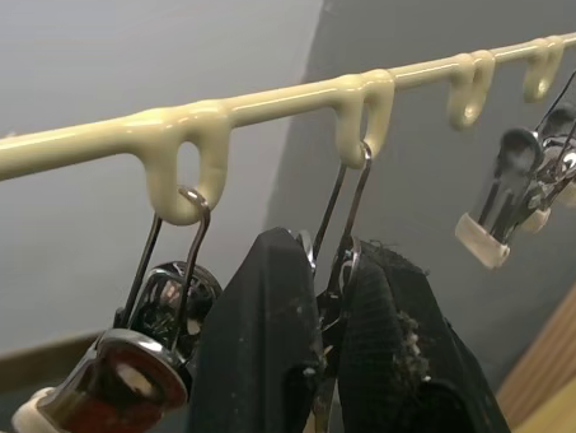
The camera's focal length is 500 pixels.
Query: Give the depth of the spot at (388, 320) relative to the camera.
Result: Somewhere near 7.3 cm.
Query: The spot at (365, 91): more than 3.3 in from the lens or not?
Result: yes
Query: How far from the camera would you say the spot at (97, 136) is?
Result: I'd say 8.5 cm.
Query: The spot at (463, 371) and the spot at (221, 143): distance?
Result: Estimated: 6.3 cm.
